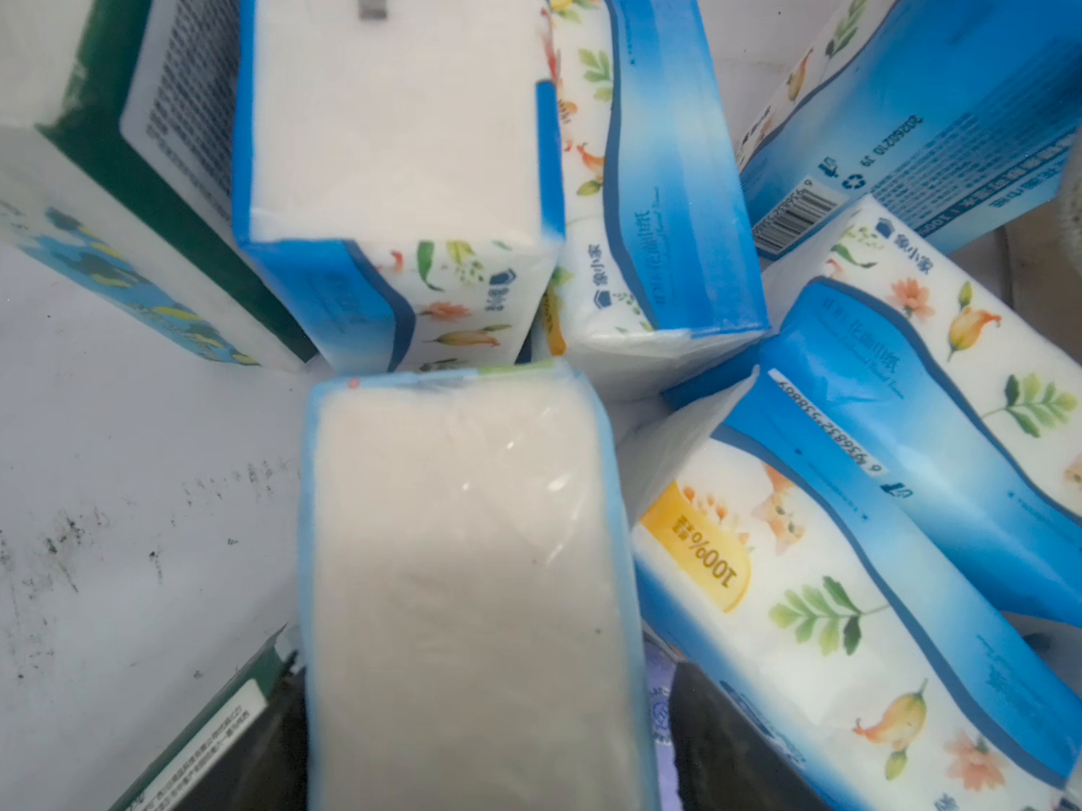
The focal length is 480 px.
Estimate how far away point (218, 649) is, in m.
0.195
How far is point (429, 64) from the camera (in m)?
0.101
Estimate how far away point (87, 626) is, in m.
0.192
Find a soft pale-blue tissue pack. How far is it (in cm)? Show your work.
Location: (459, 597)
Edge pixels: (301, 619), (638, 611)
Apparent size = √((638 − 301)² + (619 − 611)²) = 337 px
Physical size ≈ 5.2 cm
Depth = focal length × physical size ÷ apparent size = 480 × 5.2 ÷ 337 = 7.4 cm
